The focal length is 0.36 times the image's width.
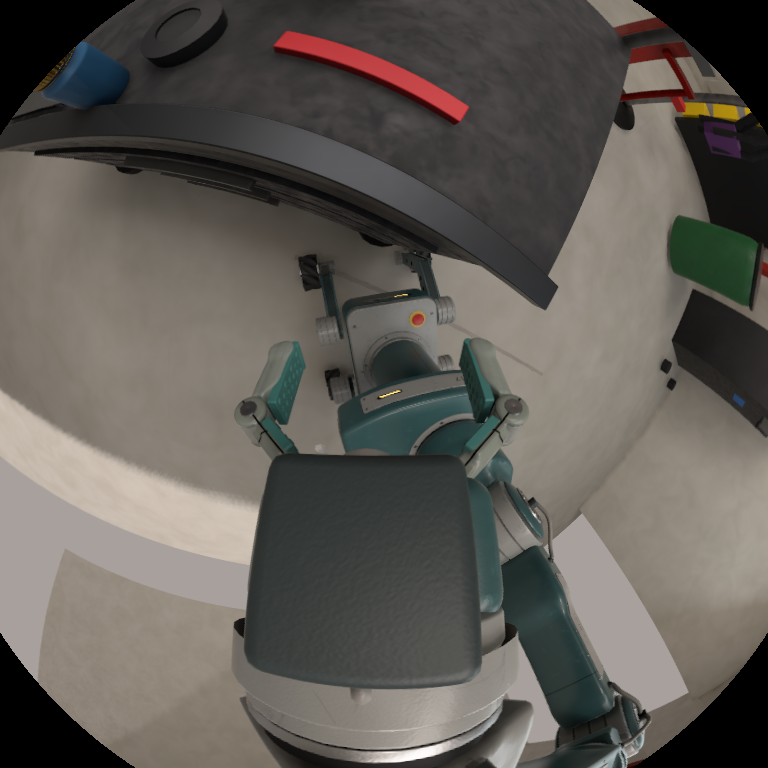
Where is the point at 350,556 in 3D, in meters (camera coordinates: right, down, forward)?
(-0.004, 0.022, 0.030)

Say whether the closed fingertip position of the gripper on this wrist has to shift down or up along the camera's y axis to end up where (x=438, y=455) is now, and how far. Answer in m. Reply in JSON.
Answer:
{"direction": "down", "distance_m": 0.026}

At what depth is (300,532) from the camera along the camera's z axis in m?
0.03

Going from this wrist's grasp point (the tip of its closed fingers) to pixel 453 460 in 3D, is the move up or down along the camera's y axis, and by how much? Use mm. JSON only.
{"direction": "down", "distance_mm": 26}

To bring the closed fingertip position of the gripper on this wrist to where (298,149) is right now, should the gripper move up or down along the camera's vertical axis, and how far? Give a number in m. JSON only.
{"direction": "up", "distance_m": 0.193}

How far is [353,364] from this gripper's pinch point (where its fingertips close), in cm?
67.1

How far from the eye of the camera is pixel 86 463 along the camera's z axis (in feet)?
3.79

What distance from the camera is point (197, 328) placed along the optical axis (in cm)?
101.1

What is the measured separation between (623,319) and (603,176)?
1119 mm

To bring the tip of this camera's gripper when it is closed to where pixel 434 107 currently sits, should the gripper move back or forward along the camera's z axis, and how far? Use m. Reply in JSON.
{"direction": "forward", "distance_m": 0.060}

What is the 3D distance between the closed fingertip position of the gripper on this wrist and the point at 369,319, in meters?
0.61

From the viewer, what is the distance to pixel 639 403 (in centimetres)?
233.9

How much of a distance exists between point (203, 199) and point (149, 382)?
92.5cm

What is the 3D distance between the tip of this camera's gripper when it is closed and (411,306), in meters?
0.63

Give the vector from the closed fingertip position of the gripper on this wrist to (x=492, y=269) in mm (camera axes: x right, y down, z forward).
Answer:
(123, -114, 156)

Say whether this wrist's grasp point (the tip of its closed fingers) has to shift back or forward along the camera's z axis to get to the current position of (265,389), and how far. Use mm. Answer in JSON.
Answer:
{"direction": "back", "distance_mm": 24}

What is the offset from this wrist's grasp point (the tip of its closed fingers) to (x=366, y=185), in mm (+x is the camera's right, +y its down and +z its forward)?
(-15, -166, 86)

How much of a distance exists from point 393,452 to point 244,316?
0.94m

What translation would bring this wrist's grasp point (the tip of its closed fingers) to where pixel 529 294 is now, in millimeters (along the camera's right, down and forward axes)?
(183, -97, 180)

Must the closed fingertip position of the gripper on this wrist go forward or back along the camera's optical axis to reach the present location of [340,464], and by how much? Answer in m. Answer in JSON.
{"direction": "back", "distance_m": 0.080}
